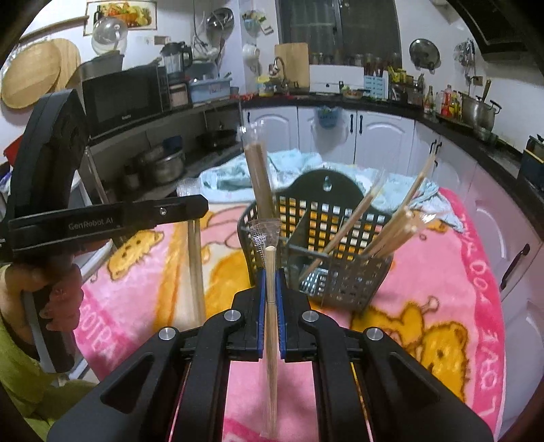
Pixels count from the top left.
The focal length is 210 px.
The spot at pixel (220, 207): how much farther than the spot at pixel (368, 312)? -> 0.246m, approximately.
I'd like to know the distance between the spot at pixel (209, 144) and the spot at pixel (178, 160). -> It comes to 0.447m.
What distance separates the spot at pixel (313, 340) from the camera? -> Roughly 0.070m from the viewpoint.
Give me the direct distance from the spot at pixel (416, 152) to the spot at pixel (220, 207). -> roughly 1.249m
